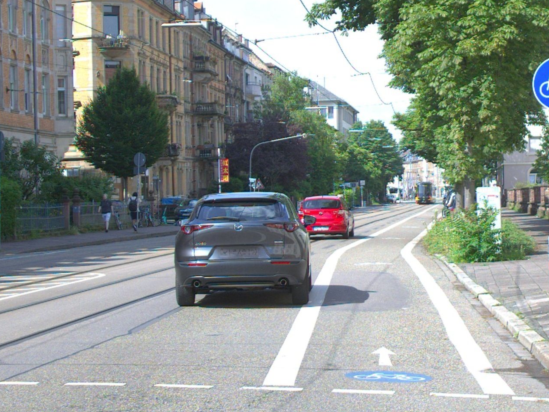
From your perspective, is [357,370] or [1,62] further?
[1,62]

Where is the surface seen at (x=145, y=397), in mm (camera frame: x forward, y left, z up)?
(10975, 954, -1401)

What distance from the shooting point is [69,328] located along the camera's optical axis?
16909 mm

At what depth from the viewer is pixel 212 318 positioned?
17.9 m

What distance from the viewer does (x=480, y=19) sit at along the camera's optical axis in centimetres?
3570

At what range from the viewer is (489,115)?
36918 millimetres

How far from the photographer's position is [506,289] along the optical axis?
870 inches

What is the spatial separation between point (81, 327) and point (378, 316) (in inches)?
140

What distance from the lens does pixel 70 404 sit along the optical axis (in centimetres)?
1064

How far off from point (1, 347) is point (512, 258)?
659 inches

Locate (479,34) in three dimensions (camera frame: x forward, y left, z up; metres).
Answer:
(36.84, -5.09, 4.23)

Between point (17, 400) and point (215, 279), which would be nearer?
point (17, 400)

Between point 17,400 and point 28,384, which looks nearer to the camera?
point 17,400

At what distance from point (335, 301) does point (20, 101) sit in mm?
54448

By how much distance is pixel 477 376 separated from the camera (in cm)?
1260

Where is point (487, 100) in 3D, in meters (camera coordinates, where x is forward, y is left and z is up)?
(36.82, -5.29, 2.60)

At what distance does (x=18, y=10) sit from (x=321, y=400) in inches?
2526

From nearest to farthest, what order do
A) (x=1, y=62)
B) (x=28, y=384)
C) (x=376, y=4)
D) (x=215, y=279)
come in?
(x=28, y=384), (x=215, y=279), (x=376, y=4), (x=1, y=62)

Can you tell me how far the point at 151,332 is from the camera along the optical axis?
16.5 metres

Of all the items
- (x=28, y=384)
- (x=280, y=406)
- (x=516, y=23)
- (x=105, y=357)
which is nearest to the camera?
(x=280, y=406)

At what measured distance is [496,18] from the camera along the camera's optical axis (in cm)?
3597

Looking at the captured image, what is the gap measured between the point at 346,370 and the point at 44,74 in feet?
217

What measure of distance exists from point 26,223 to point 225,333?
3775 cm
